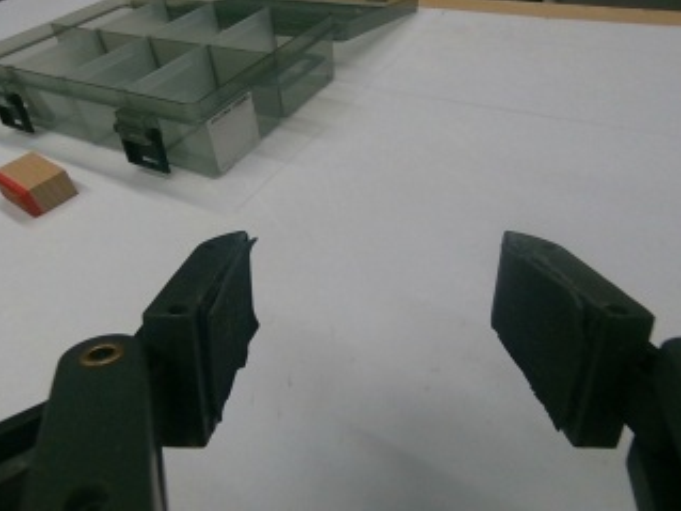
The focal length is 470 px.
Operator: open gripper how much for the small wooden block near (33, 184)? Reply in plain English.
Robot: The true width of the small wooden block near (33, 184) is 2.8 cm.
